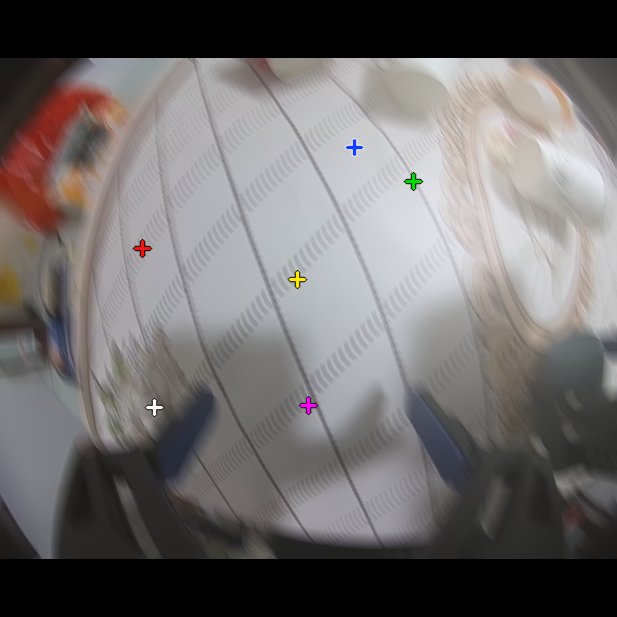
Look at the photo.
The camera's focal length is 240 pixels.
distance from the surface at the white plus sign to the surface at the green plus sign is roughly 26.2cm
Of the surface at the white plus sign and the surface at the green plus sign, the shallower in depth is the surface at the green plus sign.
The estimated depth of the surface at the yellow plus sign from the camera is 13.8cm.
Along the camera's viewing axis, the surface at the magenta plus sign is 14.2cm out.
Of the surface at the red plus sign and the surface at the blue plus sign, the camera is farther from the surface at the red plus sign.
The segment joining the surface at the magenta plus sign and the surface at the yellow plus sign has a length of 7.8cm.
